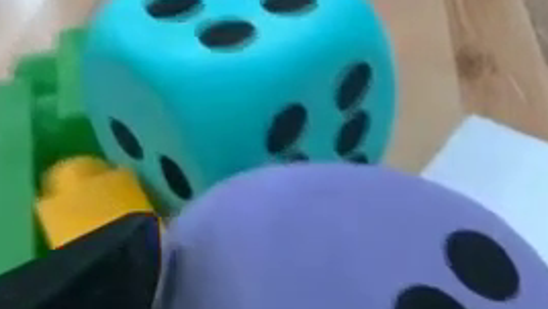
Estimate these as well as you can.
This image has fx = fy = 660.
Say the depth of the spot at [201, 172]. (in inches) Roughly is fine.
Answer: The depth is 8 in.
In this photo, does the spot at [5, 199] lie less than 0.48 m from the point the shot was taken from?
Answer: Yes
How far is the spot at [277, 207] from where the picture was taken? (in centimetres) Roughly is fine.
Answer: Maybe 11 cm.
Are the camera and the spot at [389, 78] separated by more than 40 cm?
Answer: No
